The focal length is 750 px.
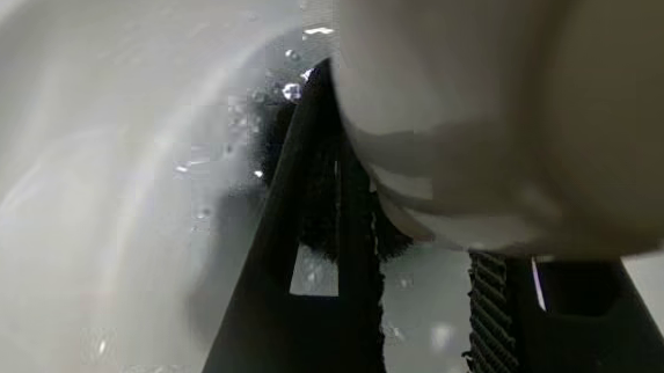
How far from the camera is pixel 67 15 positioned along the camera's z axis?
237 millimetres

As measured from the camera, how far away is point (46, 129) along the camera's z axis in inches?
10.49

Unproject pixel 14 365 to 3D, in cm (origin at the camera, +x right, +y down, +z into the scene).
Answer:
(-12.1, 6.8, 29.3)

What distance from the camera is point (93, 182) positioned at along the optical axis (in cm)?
29.1

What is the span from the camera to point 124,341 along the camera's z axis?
31.7 centimetres

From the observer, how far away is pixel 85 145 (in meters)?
0.280

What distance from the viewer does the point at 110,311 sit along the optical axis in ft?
1.022

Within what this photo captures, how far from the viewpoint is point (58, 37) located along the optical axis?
0.242 m

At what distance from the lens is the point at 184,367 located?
32.7 centimetres

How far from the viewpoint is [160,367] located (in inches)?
12.79
